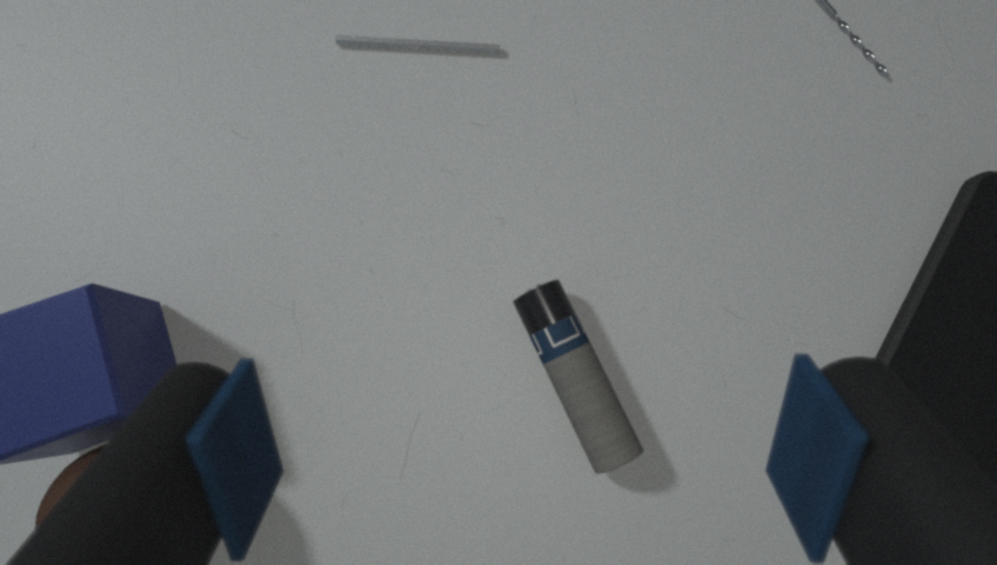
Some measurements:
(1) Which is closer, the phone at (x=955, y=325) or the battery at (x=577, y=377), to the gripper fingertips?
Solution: The battery
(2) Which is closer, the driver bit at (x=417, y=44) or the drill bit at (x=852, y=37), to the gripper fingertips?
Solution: The driver bit
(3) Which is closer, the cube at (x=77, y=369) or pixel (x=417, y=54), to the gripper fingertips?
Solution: The cube at (x=77, y=369)
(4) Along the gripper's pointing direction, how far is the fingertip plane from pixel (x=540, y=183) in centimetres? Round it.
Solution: Approximately 15 cm
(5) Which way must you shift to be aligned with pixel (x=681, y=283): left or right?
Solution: Right
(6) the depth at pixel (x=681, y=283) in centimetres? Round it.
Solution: Approximately 23 cm
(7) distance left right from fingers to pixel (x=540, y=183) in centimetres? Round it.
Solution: Right by 1 cm
